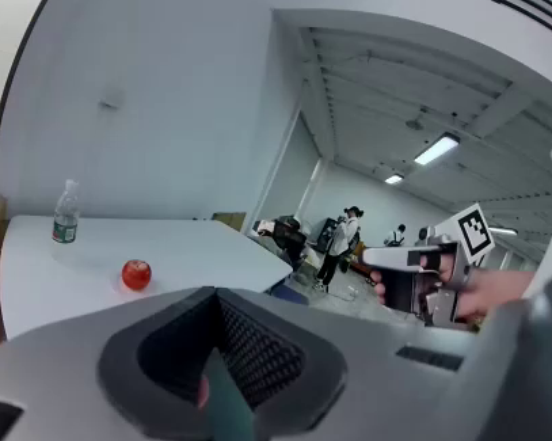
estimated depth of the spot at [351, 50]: 1.682 m.
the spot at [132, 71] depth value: 0.525 m.
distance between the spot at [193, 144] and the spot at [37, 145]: 0.791 m.
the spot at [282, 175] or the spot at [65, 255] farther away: The spot at [282, 175].
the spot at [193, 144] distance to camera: 1.043 m.
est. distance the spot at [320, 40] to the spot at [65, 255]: 2.531 m.
